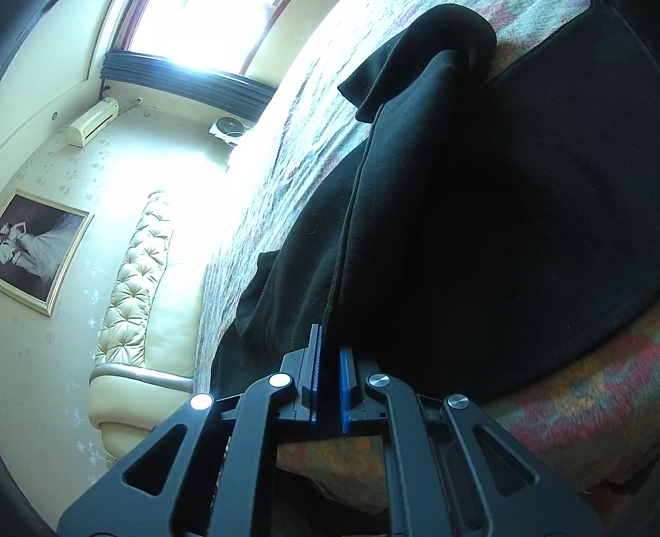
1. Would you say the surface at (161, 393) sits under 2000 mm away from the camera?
Yes
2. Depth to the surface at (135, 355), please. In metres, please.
0.845
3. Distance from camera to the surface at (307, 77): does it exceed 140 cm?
No
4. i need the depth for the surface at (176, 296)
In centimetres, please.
110.1
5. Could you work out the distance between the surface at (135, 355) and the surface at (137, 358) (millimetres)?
17
